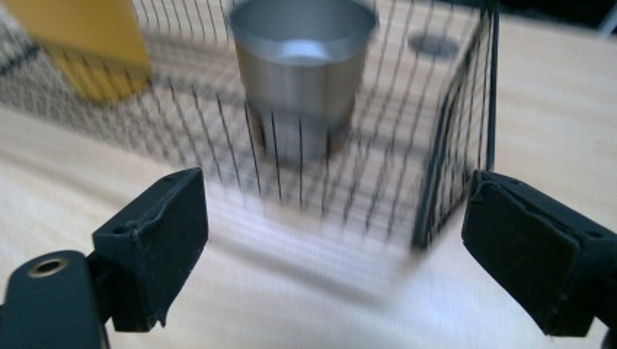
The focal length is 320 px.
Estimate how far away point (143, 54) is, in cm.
24.6
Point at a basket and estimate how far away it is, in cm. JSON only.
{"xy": [386, 188], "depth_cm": 20.5}
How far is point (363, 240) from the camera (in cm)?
18.2
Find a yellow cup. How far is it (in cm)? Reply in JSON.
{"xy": [85, 31], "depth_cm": 19.8}
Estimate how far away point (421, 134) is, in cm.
23.3
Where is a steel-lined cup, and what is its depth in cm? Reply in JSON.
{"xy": [296, 101], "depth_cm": 17.9}
